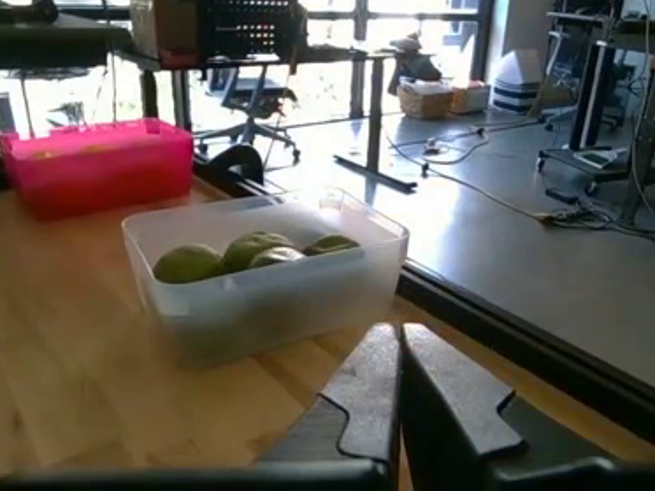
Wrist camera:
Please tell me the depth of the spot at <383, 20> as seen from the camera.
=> Approximately 5.16 metres.
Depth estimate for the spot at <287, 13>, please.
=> Approximately 2.58 metres.
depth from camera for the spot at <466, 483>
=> Close to 0.06 metres.
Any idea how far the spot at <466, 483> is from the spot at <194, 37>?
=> Roughly 2.62 metres in a straight line.
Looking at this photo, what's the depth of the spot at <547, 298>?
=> 2.26 metres.
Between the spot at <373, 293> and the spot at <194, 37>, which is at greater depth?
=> I'd go with the spot at <194, 37>.
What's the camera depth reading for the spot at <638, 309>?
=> Roughly 2.20 metres.
